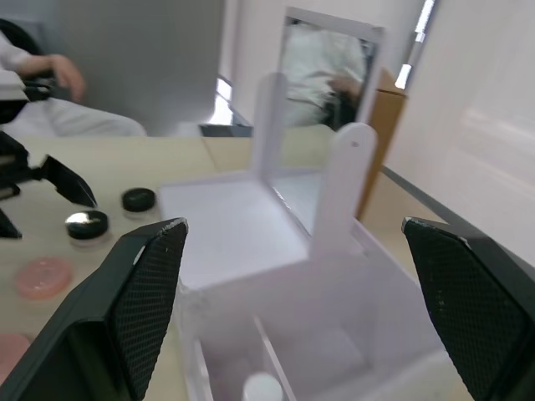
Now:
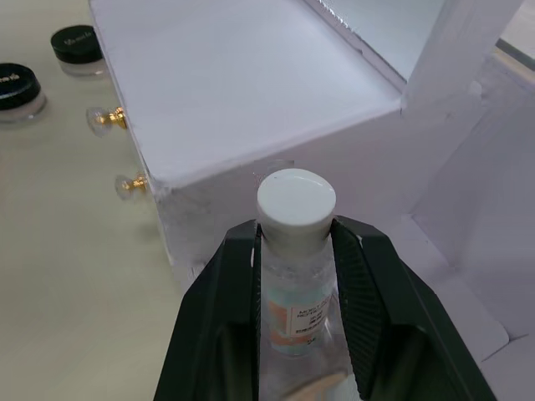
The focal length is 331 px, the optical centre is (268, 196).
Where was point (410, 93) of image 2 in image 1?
[316, 250]
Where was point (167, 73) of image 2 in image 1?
[195, 232]
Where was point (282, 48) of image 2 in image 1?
[258, 220]
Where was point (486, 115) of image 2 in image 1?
[367, 263]
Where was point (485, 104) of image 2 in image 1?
[365, 257]
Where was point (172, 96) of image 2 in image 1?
[196, 245]
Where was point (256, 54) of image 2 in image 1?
[243, 224]
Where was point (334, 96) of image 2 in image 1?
[279, 249]
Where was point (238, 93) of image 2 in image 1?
[230, 245]
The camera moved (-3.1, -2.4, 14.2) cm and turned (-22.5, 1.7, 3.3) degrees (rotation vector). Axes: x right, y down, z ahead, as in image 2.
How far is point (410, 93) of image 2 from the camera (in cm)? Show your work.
Same point in image 1: (316, 250)
Lens distortion: small
With the camera's turn undone = (316, 250) rotated by (22.5, -1.7, -3.3) degrees = (306, 116)
Shift in x = 306 - 410 = -104 px
Pixels from centre = 306 - 268 = 38 px
Depth = (focal length · move right - pixels from centre · move ahead) / shift = (331 · (-3.1) - 38 · 14.2) / (-104) = (-1026.1 - 539.6) / (-104) = -1565.7 / (-104) = 15.1 cm
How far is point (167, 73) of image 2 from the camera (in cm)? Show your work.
Same point in image 1: (195, 232)
Lens distortion: small
With the camera's turn undone = (195, 232) rotated by (22.5, -1.7, -3.3) degrees = (180, 104)
Shift in y = 104 - 73 = 31 px
Pixels from centre = 104 - 196 = -92 px
Depth = (focal length · move down - pixels from centre · move ahead) / shift = (331 · (-2.4) - (-92) · 14.2) / 31 = (-794.4 - (-1306.4)) / 31 = 512 / 31 = 16.5 cm
